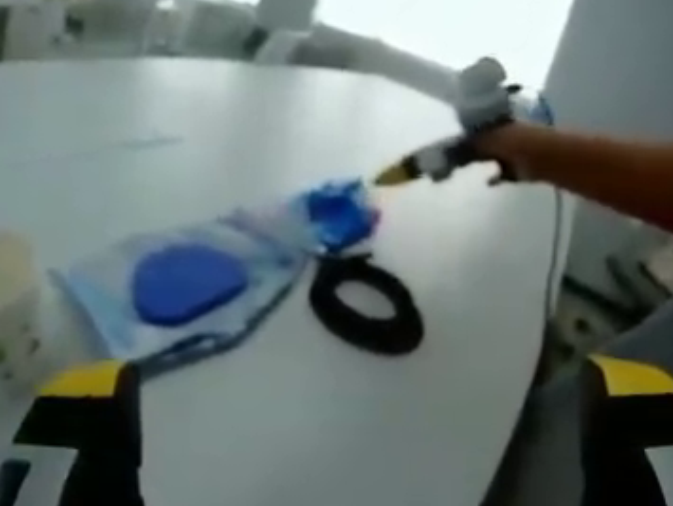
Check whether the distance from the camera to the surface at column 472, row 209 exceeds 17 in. yes
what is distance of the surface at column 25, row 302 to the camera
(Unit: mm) It's about 169 mm away.
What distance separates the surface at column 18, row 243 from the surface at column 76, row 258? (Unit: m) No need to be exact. Roughly 0.12 m.
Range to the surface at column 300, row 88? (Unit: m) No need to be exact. Around 1.17 m.
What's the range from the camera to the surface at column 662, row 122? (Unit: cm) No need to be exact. About 162 cm from the camera.
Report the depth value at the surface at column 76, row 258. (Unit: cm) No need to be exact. Depth: 30 cm.
